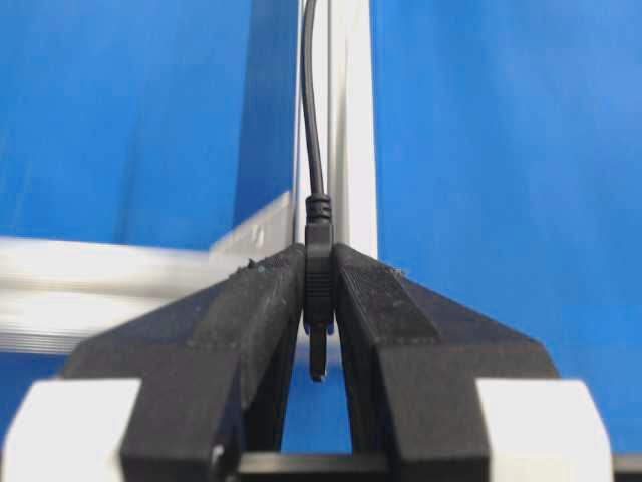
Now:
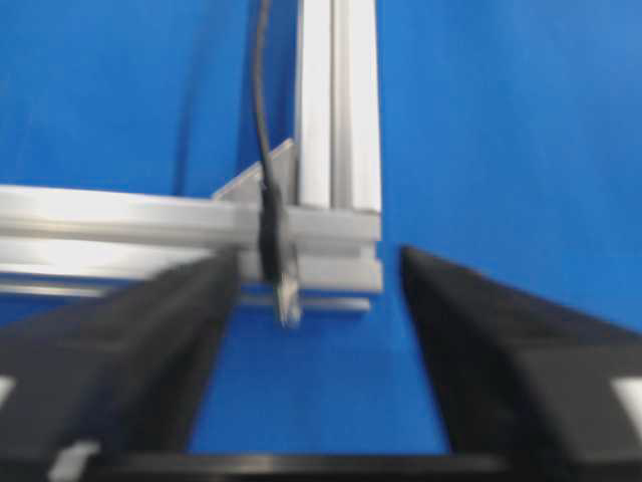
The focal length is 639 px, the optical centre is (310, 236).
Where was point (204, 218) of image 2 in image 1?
[200, 277]
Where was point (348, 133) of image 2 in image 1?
[345, 190]
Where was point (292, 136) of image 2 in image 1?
[290, 189]
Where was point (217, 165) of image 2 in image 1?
[214, 220]
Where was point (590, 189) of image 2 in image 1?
[586, 243]
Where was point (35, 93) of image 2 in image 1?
[36, 149]
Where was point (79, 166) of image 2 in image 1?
[78, 222]
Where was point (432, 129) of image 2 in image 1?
[429, 183]
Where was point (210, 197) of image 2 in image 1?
[209, 251]
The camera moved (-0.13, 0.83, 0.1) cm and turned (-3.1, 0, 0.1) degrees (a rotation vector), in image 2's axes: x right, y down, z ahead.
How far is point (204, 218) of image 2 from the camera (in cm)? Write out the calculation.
In image 1: (200, 277)
Lens distortion: small
Without the rotation = (200, 277) rotated by (3.1, 0, -0.1) degrees = (200, 243)
Parallax in y = 243 − 218 = 25 px
Pixels from centre = 243 − 236 = 7 px
Depth = (focal length × move down − pixels from centre × move ahead) ÷ parallax = (639 × 0.83 − 7 × 0.1) ÷ 25 = (530.37 − 0.7) ÷ 25 = 529.67 ÷ 25 = 21.2 cm
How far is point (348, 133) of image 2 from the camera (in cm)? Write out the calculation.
In image 1: (345, 190)
Lens distortion: small
Without the rotation = (345, 190) rotated by (3.1, 0, -0.1) degrees = (345, 155)
Parallax in y = 155 − 133 = 22 px
Pixels from centre = 155 − 236 = -81 px
Depth = (focal length × move down − pixels from centre × move ahead) ÷ parallax = (639 × 0.83 − (-81) × 0.1) ÷ 22 = (530.37 − (-8.1)) ÷ 22 = 538.47 ÷ 22 = 24.5 cm
